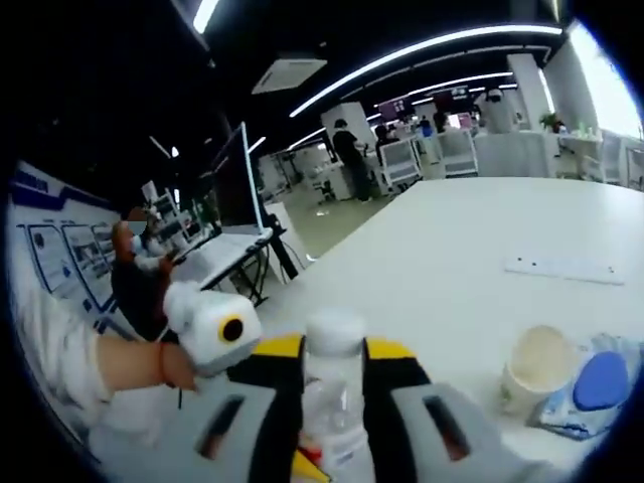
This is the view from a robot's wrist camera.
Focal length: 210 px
I'd like the distance from the camera to the point at x=309, y=271.
a) 54.0 cm
b) 189.7 cm
c) 355.5 cm
d) 101.2 cm
a
Let me know the depth of the cap near x=335, y=329.
a) 16.8 cm
b) 10.9 cm
b
In this photo, does the white table near x=443, y=262 lie less than 60 cm from the point the shot was taken from?
a) Yes
b) No
a
I'm trying to tell which is farther from the camera, the point at x=473, y=333 or the point at x=317, y=269.
a) the point at x=473, y=333
b) the point at x=317, y=269
b
